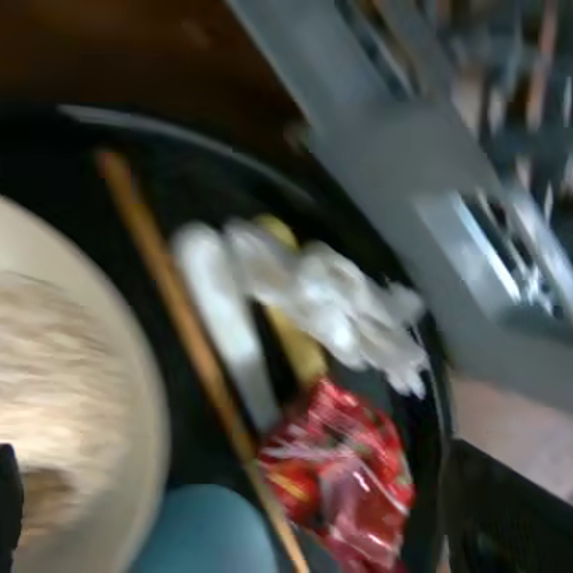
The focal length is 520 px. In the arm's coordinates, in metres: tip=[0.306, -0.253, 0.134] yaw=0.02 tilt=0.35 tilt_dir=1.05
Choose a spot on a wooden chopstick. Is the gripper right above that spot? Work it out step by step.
Wooden chopstick: at (196, 339)
Spot straight below the gripper: (177, 317)
Error right in the image ≈ 0.008 m
Error up in the image ≈ -0.010 m
Image right, in the arm's axes = (cos(yaw), sin(yaw)) = (cos(0.02), sin(0.02)) = (1.000, 0.020)
Image up, in the arm's axes = (-sin(yaw), cos(yaw)) = (-0.020, 1.000)
Move = error right × image right + error up × image up = 0.008 × (1.000, 0.020) + (-0.010) × (-0.020, 1.000) = (0.008, -0.010) m
Target = tip + move = (0.306, -0.253) + (0.008, -0.010) = (0.314, -0.263) m
Length of the move = √(0.008² + (-0.010)²) = 0.013 m
Lined up (within 0.02 m)? 0.013 < 0.02, so yes
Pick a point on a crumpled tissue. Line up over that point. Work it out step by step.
Crumpled tissue: at (336, 303)
Spot straight below the gripper: (177, 317)
Error right in the image ≈ 0.064 m
Error up in the image ≈ 0.009 m
Image right, in the arm's axes = (cos(yaw), sin(yaw)) = (cos(0.02), sin(0.02)) = (1.000, 0.020)
Image up, in the arm's axes = (-sin(yaw), cos(yaw)) = (-0.020, 1.000)
Move = error right × image right + error up × image up = 0.064 × (1.000, 0.020) + 0.009 × (-0.020, 1.000) = (0.064, 0.010) m
Target = tip + move = (0.306, -0.253) + (0.064, 0.010) = (0.370, -0.243) m
Length of the move = √(0.064² + 0.010²) = 0.065 m
Lined up before moving (within 0.02 m)? 0.065 ≥ 0.02, so no
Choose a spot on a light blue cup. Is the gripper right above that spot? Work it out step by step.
Light blue cup: at (218, 534)
Spot straight below the gripper: (177, 317)
Error right in the image ≈ 0.018 m
Error up in the image ≈ -0.104 m
Image right, in the arm's axes = (cos(yaw), sin(yaw)) = (cos(0.02), sin(0.02)) = (1.000, 0.020)
Image up, in the arm's axes = (-sin(yaw), cos(yaw)) = (-0.020, 1.000)
Move = error right × image right + error up × image up = 0.018 × (1.000, 0.020) + (-0.104) × (-0.020, 1.000) = (0.020, -0.104) m
Target = tip + move = (0.306, -0.253) + (0.020, -0.104) = (0.326, -0.357) m
Length of the move = √(0.020² + (-0.104)²) = 0.106 m
Lined up (within 0.02 m)? 0.106 ≥ 0.02, so no
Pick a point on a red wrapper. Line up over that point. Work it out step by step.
Red wrapper: at (336, 468)
Spot straight below the gripper: (177, 317)
Error right in the image ≈ 0.071 m
Error up in the image ≈ -0.069 m
Image right, in the arm's axes = (cos(yaw), sin(yaw)) = (cos(0.02), sin(0.02)) = (1.000, 0.020)
Image up, in the arm's axes = (-sin(yaw), cos(yaw)) = (-0.020, 1.000)
Move = error right × image right + error up × image up = 0.071 × (1.000, 0.020) + (-0.069) × (-0.020, 1.000) = (0.072, -0.068) m
Target = tip + move = (0.306, -0.253) + (0.072, -0.068) = (0.378, -0.321) m
Length of the move = √(0.072² + (-0.068)²) = 0.099 m
Lined up before moving (within 0.02 m)? 0.099 ≥ 0.02, so no
